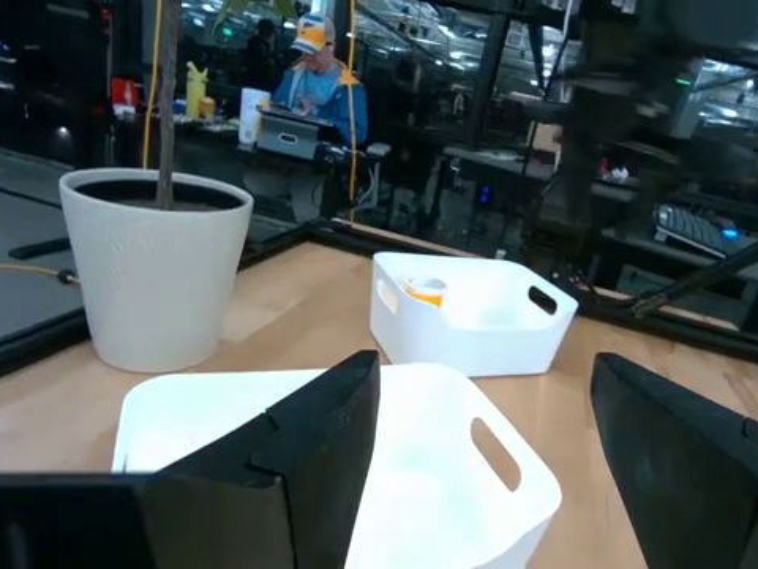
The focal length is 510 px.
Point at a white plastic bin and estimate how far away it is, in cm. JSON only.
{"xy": [488, 334], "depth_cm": 47.7}
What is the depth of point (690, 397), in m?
0.082
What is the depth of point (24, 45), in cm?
315.4
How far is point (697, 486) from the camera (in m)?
0.070
